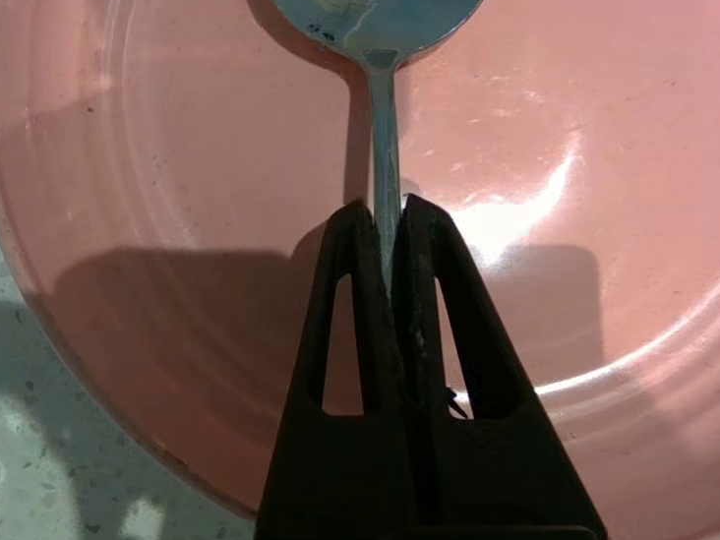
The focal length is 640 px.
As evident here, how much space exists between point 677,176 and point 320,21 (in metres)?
0.082

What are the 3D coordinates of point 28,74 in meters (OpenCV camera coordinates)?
(-0.066, -0.039, 0.123)

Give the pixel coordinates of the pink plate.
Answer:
(678, 184)

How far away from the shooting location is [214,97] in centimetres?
13.7

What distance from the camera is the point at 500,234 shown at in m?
0.138

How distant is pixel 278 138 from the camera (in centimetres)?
13.8

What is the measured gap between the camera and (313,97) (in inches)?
5.47

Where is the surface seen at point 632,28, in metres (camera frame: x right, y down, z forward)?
(0.058, -0.052, 0.140)

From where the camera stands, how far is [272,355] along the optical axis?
0.133 metres

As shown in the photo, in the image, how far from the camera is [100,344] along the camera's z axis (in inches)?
4.74

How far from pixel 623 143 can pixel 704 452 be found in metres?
0.064

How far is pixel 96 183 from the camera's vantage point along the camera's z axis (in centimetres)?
12.7

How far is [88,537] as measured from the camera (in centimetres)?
13.7

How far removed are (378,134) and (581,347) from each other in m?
0.061
